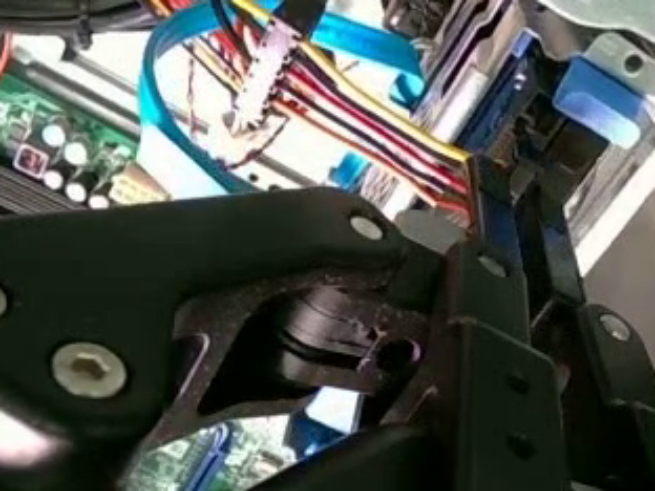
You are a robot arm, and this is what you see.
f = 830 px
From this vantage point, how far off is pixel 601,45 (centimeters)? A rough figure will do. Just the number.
15
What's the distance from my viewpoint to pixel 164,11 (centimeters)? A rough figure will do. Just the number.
24
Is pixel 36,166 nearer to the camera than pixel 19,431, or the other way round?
pixel 19,431
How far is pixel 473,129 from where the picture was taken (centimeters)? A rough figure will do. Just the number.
17
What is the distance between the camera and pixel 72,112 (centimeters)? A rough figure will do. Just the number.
32
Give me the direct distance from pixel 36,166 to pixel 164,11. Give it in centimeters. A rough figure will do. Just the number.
11
